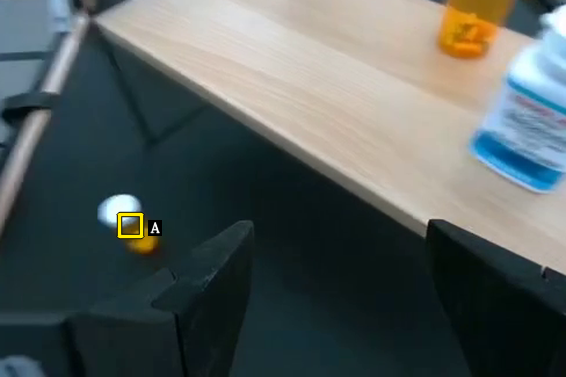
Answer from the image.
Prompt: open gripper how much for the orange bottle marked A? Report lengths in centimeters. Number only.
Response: 3

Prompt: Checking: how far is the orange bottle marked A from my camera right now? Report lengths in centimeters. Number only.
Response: 30

